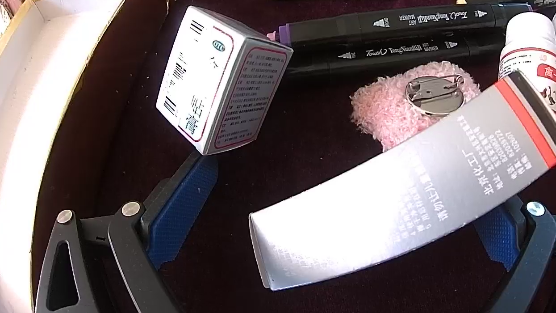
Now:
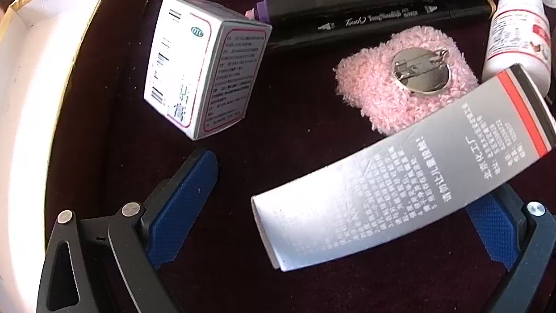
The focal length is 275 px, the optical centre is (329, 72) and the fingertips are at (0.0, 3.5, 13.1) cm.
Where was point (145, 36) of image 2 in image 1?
[162, 47]
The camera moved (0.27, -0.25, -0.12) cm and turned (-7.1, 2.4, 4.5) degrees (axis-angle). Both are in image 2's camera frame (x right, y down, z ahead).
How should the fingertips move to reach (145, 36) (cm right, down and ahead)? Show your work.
Same point in image 1: (162, 47)
Lens distortion: too large to triangulate
Depth ≈ 14.6 cm
Right of the camera ≈ -11.8 cm
Down from the camera ≈ -2.3 cm
Offset = (right, down, depth) - fingertips = (-11.8, -2.3, 14.6) - (0.0, 3.5, 13.1) = (-11.8, -5.8, 1.5) cm
If I closed now, would that point be between the fingertips? no
